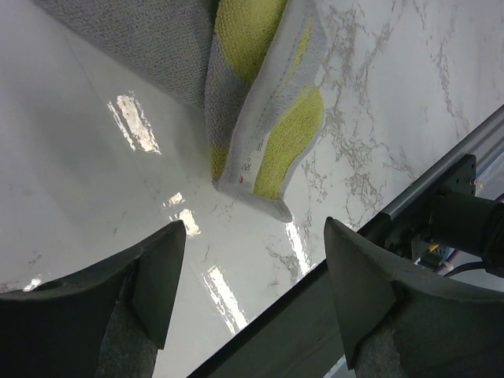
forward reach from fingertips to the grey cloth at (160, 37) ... 7.3 cm
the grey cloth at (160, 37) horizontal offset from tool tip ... 4.6 cm left
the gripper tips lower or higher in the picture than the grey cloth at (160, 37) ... lower
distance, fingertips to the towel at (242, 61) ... 8.0 cm
